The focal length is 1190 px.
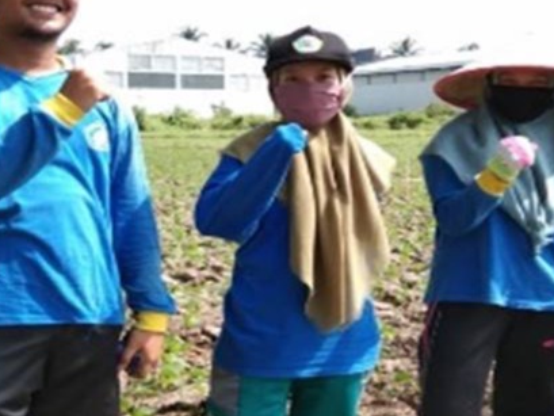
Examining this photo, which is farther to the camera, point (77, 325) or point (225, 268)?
point (225, 268)

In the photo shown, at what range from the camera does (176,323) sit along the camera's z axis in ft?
21.2

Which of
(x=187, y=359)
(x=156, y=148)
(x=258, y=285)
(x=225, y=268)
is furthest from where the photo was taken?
(x=156, y=148)

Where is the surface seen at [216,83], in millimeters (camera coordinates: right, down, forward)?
(-3333, -6823, 65961)

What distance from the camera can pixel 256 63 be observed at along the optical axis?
68.6 metres

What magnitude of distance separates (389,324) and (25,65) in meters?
3.88

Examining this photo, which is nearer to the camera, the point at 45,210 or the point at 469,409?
the point at 45,210

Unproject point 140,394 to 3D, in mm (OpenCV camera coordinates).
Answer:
(-584, 798, 5093)

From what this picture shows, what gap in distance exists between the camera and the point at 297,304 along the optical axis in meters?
3.46

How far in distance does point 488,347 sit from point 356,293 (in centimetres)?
61

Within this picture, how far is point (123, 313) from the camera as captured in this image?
3169 mm

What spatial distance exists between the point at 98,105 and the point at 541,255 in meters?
1.54

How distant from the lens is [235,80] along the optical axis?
66.4 metres

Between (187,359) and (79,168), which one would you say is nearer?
(79,168)

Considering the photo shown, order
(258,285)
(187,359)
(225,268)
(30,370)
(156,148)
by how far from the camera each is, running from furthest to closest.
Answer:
(156,148)
(225,268)
(187,359)
(258,285)
(30,370)

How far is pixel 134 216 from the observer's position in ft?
10.6

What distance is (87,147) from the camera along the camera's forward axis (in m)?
3.05

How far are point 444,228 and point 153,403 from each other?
5.91 feet

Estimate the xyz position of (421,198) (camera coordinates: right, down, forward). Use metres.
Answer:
(1.79, -0.12, 14.72)

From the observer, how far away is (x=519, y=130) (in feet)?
12.7

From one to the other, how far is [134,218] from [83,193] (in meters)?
0.24

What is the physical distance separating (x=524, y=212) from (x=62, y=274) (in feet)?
4.93

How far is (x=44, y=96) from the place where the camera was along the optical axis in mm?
3015
